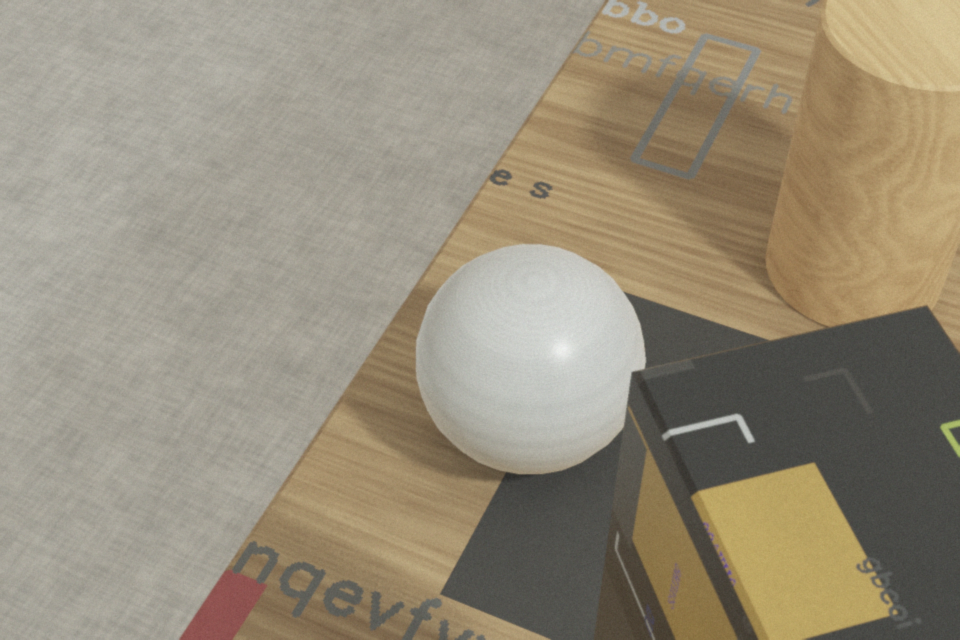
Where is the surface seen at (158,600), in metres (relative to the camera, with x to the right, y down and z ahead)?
(-0.265, 0.231, 1.203)

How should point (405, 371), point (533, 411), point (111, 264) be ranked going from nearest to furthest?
point (533, 411), point (405, 371), point (111, 264)

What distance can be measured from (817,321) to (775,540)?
0.253 meters

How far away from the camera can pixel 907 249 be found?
0.381 metres

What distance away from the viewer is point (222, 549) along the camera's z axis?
4.057 feet

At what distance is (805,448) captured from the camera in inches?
6.81

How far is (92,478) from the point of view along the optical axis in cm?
128.4

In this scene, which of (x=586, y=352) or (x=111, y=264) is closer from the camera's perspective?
(x=586, y=352)

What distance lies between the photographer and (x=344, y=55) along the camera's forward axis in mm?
1683

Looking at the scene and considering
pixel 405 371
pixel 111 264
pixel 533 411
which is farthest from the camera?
pixel 111 264

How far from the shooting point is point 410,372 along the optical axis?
39.6 cm

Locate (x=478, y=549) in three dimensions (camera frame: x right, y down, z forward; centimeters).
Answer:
(0.0, 5.6, 35.8)

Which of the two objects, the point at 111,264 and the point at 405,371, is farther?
the point at 111,264

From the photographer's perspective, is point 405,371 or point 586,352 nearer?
point 586,352

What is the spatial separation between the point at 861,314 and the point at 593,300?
98 millimetres

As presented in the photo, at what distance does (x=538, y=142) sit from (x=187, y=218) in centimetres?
109.2

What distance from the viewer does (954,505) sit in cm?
16.8

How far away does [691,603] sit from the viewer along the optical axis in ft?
0.582

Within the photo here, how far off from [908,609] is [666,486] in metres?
0.032

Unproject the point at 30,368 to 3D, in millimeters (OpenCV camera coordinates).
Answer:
(-420, 45, 1366)

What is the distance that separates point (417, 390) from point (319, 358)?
0.997 meters

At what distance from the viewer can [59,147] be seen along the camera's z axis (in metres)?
1.572

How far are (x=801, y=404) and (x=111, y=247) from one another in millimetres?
1361
